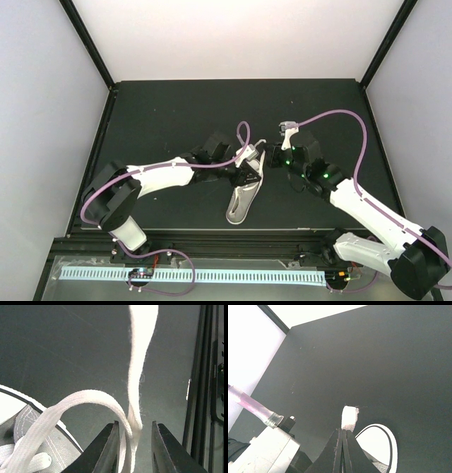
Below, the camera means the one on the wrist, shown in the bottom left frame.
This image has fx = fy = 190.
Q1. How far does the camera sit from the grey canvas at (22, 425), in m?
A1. approximately 0.141 m

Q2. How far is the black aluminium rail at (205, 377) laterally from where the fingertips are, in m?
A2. right 0.130 m

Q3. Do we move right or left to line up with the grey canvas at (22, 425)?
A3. left

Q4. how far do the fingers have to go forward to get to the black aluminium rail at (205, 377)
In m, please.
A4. approximately 0.237 m

